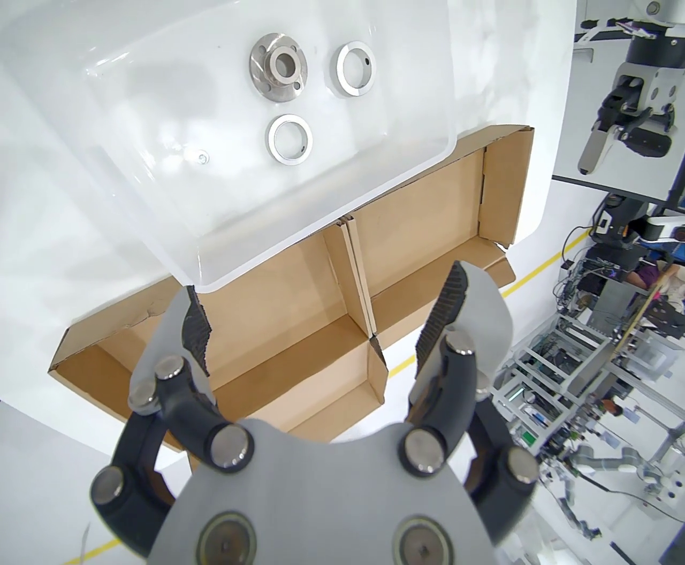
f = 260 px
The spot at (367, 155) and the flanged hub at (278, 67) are fourteen centimetres apart.
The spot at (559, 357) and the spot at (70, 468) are five hundred twenty-five centimetres apart.
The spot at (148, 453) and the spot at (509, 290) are two hundred eighty-five centimetres apart.
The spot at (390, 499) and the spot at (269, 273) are thirty-one centimetres apart.
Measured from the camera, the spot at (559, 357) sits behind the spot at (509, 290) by one hundred twenty-six centimetres.
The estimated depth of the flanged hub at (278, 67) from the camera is twenty-three centimetres.
